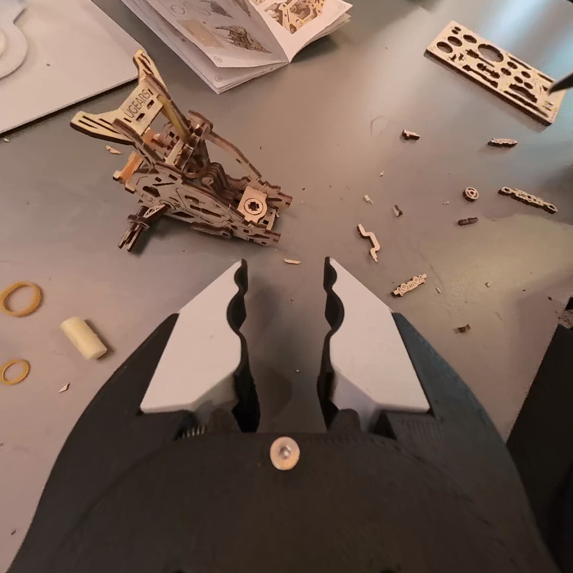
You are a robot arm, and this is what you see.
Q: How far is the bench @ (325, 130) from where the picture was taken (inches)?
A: About 8.7 inches.
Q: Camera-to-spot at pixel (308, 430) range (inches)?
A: About 5.5 inches.
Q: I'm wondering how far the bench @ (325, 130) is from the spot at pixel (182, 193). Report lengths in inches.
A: About 6.2 inches.
